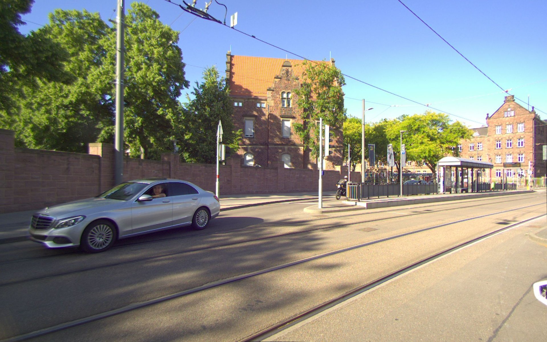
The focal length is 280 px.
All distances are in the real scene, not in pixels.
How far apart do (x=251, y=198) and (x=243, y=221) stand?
23.5 feet

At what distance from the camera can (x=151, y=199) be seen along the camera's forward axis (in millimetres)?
6955

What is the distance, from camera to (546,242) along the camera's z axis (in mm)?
6759

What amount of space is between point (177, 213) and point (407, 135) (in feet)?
166

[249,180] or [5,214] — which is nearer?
[5,214]

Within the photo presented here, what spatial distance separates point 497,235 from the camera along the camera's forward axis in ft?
24.1

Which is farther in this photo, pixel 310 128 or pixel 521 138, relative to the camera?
pixel 521 138

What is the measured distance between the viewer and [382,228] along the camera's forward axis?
831cm

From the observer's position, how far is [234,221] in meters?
9.33

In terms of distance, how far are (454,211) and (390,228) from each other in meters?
6.22

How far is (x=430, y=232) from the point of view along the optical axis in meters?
7.62

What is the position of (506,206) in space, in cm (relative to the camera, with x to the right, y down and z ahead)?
(1236, 170, 1499)

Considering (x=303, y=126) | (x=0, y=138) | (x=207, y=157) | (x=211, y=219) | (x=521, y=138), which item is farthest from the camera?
(x=521, y=138)

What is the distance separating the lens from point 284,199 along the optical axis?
17.5 meters

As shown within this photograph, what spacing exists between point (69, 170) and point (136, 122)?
17321mm

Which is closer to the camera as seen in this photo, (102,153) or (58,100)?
(102,153)

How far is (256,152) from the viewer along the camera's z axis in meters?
40.6

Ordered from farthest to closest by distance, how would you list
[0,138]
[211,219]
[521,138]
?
[521,138] > [0,138] > [211,219]

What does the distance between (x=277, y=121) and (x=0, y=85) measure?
96.6ft

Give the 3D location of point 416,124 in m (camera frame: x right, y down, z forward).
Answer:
(24.09, -7.97, 47.80)

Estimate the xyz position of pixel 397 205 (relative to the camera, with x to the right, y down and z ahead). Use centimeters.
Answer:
(643, 166, 1487)

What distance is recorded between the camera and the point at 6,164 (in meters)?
9.39

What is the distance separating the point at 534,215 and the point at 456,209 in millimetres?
2704
